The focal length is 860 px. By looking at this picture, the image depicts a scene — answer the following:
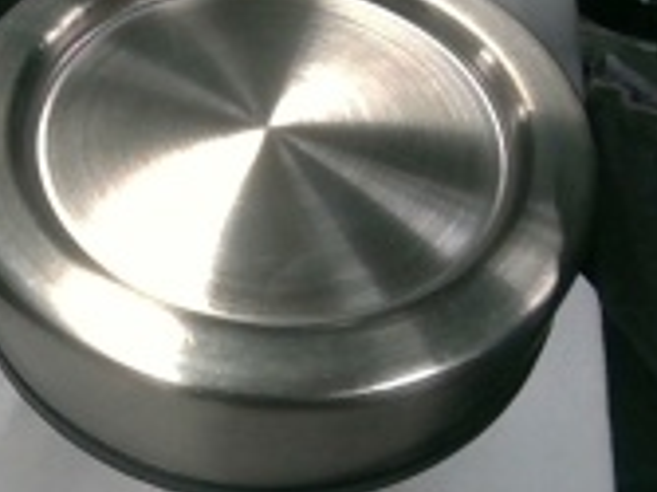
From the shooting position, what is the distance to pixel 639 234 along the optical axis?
3.76 inches

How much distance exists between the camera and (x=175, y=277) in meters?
0.082

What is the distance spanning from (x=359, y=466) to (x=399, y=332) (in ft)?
0.046

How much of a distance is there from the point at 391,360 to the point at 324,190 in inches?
0.81

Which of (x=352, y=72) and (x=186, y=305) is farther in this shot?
(x=352, y=72)

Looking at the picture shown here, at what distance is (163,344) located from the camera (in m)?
0.076

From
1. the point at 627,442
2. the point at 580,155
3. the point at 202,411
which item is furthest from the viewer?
the point at 627,442

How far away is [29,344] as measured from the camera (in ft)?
0.264

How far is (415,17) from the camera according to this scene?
10.8cm

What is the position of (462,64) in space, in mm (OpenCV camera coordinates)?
(16, -22, 105)

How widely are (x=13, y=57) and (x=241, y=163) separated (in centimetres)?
3.1

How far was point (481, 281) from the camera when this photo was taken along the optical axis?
86 mm

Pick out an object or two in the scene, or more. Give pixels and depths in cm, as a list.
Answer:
- round brushed-steel lid [273, 202]: 8.9 cm

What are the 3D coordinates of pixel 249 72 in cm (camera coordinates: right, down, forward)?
(-0.9, -2.0, 9.9)

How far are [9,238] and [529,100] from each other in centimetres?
5.9

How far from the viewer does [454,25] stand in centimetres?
10.7

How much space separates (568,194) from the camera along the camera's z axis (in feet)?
0.304
